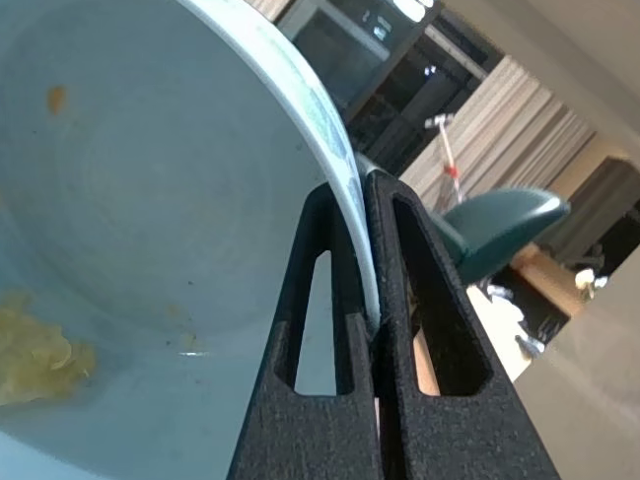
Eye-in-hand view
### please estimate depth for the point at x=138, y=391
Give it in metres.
Along the camera's viewing axis, the point at x=138, y=391 is 0.180m out.

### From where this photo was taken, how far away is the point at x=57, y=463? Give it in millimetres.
The point at x=57, y=463 appears at a camera distance of 167mm.

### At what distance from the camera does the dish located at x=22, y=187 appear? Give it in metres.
In this image, the depth of the dish located at x=22, y=187 is roughly 0.165m.

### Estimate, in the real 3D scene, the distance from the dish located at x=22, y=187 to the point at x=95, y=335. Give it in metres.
The direct distance between the dish located at x=22, y=187 and the point at x=95, y=335 works out to 0.047m.

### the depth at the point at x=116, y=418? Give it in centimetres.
Seen from the camera, the point at x=116, y=418 lies at a depth of 17.6cm.

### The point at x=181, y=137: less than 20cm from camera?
yes

